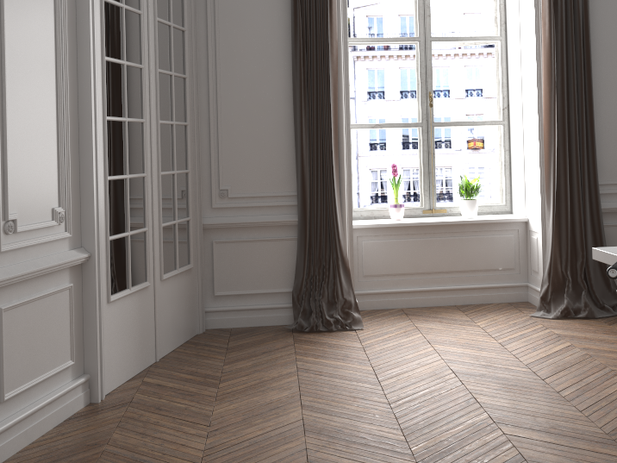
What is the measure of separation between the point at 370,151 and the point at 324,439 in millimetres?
6090

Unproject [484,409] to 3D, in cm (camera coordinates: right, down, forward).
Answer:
(87, 87, 383)

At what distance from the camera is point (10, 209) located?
140 inches

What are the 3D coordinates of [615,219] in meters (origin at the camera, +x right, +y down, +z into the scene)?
(2.42, -0.09, 5.90)

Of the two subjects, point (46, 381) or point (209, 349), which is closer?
point (46, 381)

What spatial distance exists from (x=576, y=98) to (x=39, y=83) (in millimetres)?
3923

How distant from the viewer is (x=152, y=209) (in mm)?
4871

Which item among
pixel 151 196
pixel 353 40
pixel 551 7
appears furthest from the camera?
pixel 353 40

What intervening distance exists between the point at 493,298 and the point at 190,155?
8.92ft

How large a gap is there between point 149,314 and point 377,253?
2.05 meters

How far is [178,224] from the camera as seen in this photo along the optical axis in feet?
17.4

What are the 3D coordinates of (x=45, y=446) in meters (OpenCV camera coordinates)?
(-1.18, 0.95, 3.66)

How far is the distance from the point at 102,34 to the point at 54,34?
39 cm

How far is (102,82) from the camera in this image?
4215 millimetres

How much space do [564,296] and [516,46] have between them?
2073 millimetres

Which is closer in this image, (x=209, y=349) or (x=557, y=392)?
(x=557, y=392)

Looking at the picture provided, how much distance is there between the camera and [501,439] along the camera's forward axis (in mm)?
3441

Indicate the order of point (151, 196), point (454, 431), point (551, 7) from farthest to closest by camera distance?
1. point (551, 7)
2. point (151, 196)
3. point (454, 431)

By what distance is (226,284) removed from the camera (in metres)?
5.80

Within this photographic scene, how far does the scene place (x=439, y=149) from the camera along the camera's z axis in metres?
9.31

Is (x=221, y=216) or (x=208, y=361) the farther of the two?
(x=221, y=216)

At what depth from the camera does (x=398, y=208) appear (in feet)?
20.5

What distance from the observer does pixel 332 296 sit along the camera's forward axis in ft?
18.6
